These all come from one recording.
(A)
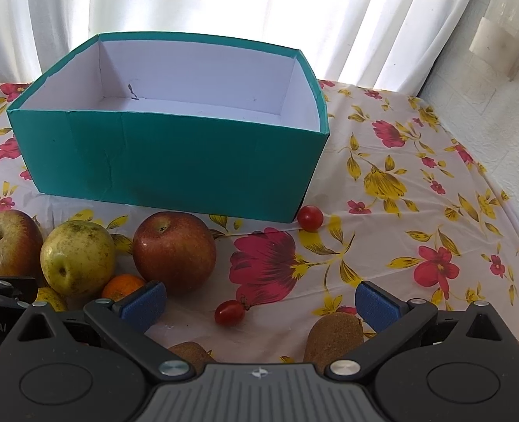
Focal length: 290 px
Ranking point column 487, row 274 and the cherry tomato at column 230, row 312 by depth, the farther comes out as point column 487, row 274.
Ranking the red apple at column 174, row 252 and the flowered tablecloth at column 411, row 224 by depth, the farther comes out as the flowered tablecloth.
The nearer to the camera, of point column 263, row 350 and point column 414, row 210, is point column 263, row 350.
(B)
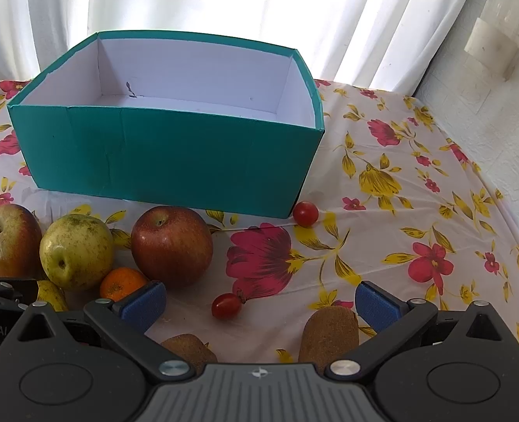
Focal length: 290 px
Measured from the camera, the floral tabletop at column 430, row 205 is 36.2 centimeters away.
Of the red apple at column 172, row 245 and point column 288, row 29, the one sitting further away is point column 288, row 29.
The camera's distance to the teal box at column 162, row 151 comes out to 22.0 centimeters.
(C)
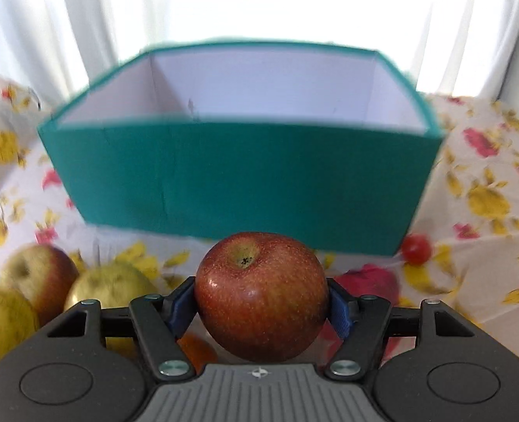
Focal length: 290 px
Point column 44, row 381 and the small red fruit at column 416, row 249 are 22.4 centimeters apart.
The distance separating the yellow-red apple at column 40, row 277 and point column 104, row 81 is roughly 20.4 centimeters.
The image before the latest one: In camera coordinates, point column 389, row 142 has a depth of 44.4 centimeters.
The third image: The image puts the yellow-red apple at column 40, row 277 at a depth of 14.2 centimeters.
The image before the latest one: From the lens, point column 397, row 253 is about 29.4 centimeters away.
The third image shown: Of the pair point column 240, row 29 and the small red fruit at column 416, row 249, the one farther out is point column 240, row 29.
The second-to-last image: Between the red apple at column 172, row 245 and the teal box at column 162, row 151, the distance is 7.8 centimeters.
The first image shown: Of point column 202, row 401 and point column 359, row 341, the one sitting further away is point column 359, row 341.
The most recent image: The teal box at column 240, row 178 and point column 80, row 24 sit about 41.4 centimeters from each other.
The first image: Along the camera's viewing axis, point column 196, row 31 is 42.7 centimeters out.
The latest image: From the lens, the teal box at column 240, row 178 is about 17.2 centimeters away.
